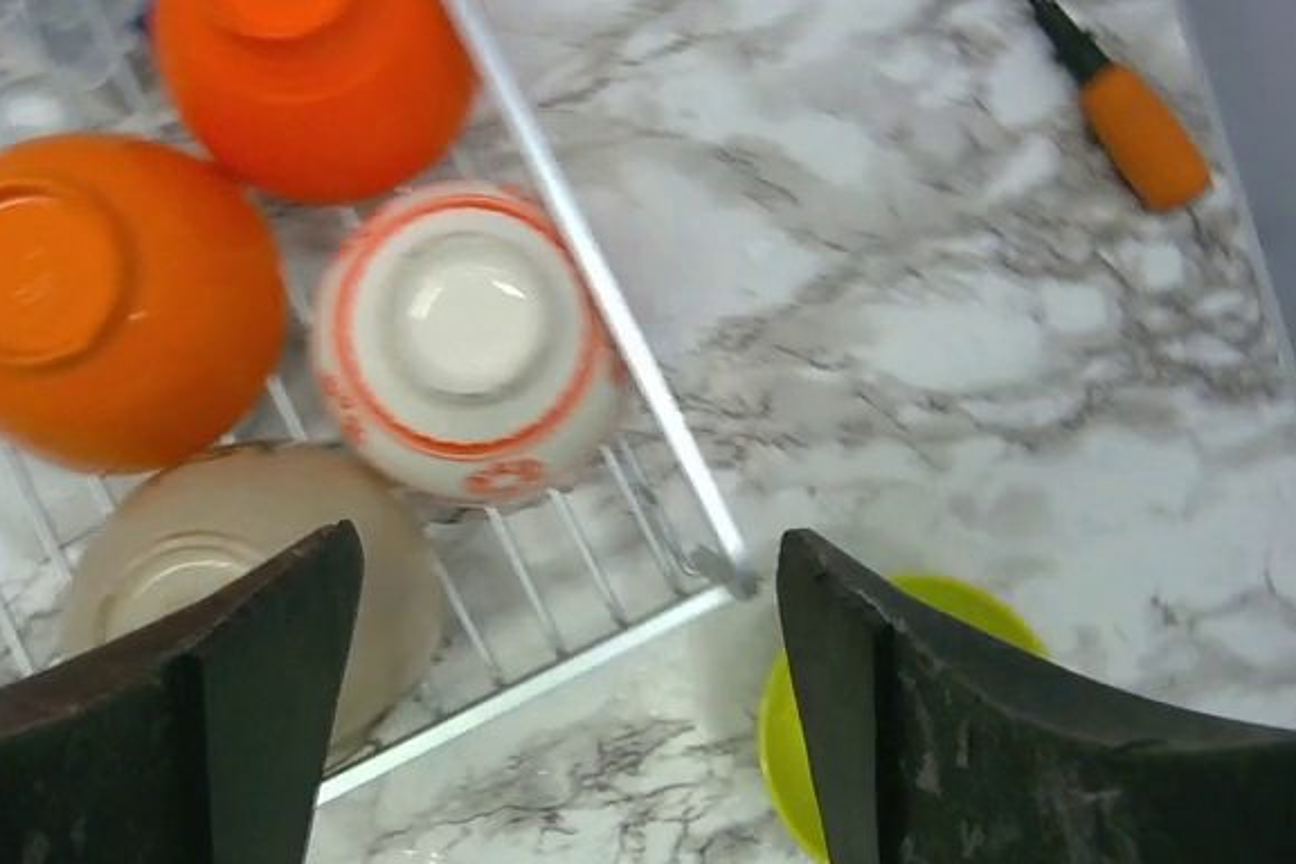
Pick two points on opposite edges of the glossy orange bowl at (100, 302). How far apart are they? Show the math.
True size ~ 10.6 cm
Edges: (97, 136), (97, 471)
Size in the image = 471 - 136 = 335 px
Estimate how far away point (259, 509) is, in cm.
25.1
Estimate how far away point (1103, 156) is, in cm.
38.5
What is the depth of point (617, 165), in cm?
36.9
